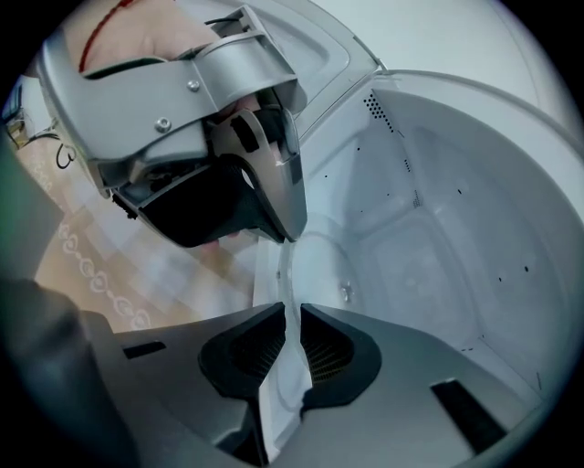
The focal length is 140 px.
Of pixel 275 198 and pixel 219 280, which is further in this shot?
pixel 219 280

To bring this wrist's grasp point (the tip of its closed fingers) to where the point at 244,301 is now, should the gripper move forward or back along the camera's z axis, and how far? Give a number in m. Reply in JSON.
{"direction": "forward", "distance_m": 0.027}

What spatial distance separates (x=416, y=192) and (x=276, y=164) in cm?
26.9

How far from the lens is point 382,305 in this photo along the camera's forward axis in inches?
9.30

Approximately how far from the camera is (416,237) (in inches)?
9.00

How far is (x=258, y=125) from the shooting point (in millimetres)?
72

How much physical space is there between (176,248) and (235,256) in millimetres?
64

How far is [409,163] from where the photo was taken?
0.156m

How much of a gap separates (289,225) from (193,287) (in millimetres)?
107

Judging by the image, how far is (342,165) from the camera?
187 millimetres

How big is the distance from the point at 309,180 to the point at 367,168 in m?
0.094

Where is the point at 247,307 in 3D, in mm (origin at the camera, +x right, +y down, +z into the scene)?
(-47, 76, 132)

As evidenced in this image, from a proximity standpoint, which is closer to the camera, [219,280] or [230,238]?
[219,280]

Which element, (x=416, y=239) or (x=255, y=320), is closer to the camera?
(x=255, y=320)

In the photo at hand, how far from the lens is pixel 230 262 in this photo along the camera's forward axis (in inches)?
5.72

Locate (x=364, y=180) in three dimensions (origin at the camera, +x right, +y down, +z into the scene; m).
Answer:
(0.122, -0.092, 0.209)

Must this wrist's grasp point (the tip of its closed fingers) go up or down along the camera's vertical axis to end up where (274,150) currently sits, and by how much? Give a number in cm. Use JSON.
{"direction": "up", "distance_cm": 11.2}

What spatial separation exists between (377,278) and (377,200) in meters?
0.166

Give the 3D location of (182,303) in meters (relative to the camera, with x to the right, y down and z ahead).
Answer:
(-0.097, 0.060, 0.095)

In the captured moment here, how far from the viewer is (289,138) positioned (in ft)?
0.317

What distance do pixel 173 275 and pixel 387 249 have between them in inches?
14.40

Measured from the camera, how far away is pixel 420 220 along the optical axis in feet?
0.746

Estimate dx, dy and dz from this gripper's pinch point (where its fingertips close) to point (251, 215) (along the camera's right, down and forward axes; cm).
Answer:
(-2.9, -7.1, 1.3)

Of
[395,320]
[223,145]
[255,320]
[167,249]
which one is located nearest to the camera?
[255,320]

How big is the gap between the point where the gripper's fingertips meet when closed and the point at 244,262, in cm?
7.3

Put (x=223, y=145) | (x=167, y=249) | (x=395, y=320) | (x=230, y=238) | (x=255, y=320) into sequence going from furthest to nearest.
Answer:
(x=395, y=320)
(x=230, y=238)
(x=167, y=249)
(x=223, y=145)
(x=255, y=320)

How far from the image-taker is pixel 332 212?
257mm
